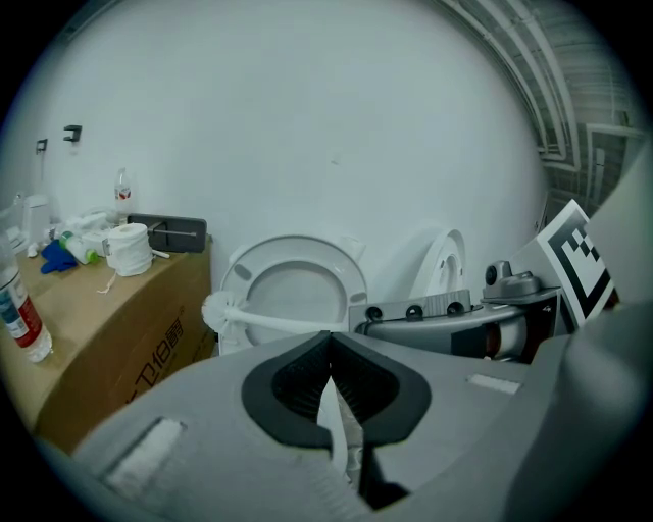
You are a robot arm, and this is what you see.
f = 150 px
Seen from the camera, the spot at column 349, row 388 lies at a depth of 84mm.
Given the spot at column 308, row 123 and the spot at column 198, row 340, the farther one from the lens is the spot at column 198, row 340.
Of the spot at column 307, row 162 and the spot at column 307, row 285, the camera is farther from the spot at column 307, row 162.
